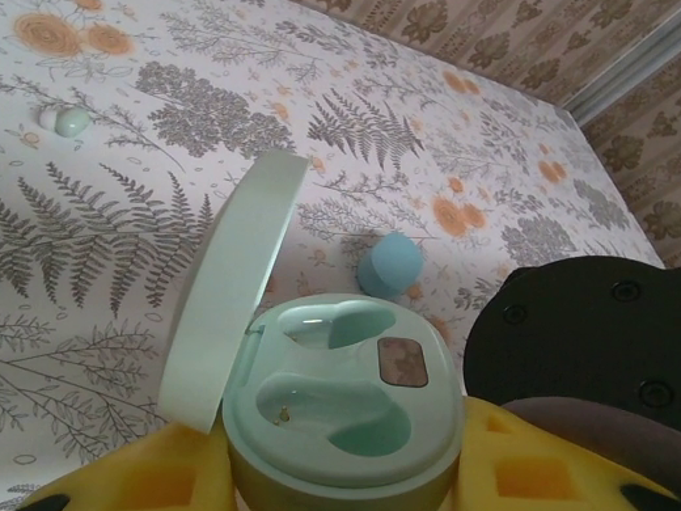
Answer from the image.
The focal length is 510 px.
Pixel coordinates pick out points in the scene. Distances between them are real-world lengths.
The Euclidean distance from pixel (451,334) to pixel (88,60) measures 34 centimetres.
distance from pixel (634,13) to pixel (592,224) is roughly 36 centimetres
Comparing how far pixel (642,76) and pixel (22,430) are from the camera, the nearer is pixel (22,430).
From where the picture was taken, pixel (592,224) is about 71 centimetres away.
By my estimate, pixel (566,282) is 13 centimetres from the camera.
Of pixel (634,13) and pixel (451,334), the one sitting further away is pixel (634,13).
